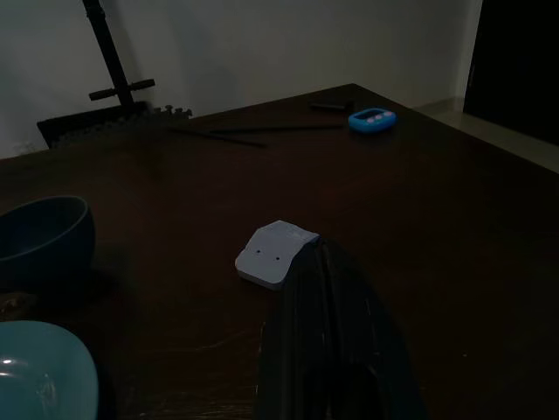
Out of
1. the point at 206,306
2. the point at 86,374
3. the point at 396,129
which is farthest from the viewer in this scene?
the point at 396,129

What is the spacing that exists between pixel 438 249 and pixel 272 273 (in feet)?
0.47

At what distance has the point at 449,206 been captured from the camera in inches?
13.98

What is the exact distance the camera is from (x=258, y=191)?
16.85 inches

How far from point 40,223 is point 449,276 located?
0.36m

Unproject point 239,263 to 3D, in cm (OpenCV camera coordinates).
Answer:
(-3.4, 4.8, 30.1)

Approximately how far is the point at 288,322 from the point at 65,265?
0.28m

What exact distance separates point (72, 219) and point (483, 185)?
1.362 feet

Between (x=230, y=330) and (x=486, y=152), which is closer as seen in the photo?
(x=230, y=330)

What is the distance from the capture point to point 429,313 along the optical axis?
0.25 m

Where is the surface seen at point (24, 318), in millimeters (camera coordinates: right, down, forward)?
(-212, 93, 298)

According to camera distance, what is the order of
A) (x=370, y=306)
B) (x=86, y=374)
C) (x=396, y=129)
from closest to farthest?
(x=370, y=306), (x=86, y=374), (x=396, y=129)

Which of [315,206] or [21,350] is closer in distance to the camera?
[21,350]

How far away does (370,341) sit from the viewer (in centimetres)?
6.9

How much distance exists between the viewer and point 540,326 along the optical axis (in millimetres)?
231

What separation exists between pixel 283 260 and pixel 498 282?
0.16 m

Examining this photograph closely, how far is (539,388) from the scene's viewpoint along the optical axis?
200mm

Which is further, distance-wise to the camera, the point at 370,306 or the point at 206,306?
the point at 206,306

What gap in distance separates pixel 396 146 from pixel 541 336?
1.003 feet

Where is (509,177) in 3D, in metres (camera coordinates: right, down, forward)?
(0.245, -0.031, 0.387)

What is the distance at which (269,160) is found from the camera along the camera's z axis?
0.50 m

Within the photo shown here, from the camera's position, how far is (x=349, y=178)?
1.395 feet

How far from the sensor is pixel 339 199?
0.39 metres
